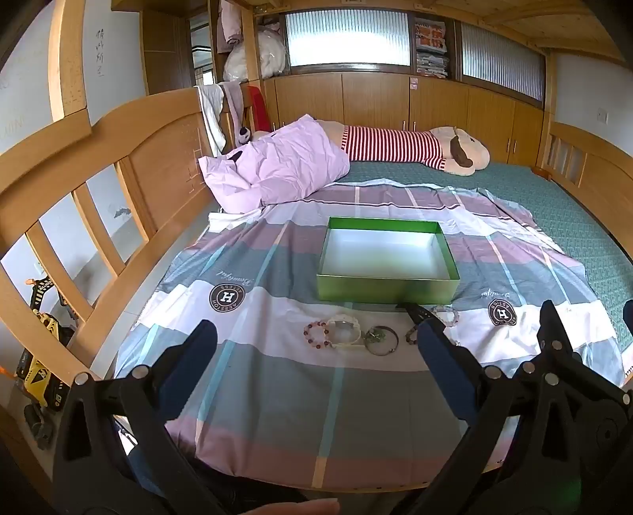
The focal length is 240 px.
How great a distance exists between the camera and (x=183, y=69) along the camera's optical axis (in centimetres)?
173.5

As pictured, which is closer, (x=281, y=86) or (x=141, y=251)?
(x=141, y=251)

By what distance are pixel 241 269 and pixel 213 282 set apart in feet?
0.262

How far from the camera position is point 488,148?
1.206m

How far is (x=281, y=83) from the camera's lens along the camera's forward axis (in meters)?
1.165

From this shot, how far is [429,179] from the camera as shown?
0.971 m

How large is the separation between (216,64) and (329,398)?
1.734 meters

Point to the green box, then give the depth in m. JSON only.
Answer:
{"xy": [386, 287], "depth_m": 0.442}

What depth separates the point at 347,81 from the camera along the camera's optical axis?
112.6cm

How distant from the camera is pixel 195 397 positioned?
0.322 meters

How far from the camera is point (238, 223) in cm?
71.3

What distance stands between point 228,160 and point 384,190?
0.593m

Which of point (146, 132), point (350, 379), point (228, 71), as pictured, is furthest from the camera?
point (228, 71)

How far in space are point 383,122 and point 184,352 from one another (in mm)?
1488

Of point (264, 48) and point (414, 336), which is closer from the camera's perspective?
point (414, 336)

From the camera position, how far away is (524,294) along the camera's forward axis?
1.402ft

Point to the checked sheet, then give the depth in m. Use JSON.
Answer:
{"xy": [277, 380], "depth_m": 0.357}

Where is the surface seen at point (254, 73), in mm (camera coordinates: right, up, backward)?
(-353, 1015, -1077)

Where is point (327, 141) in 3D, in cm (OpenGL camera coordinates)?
(4.5, 44.8, -91.8)
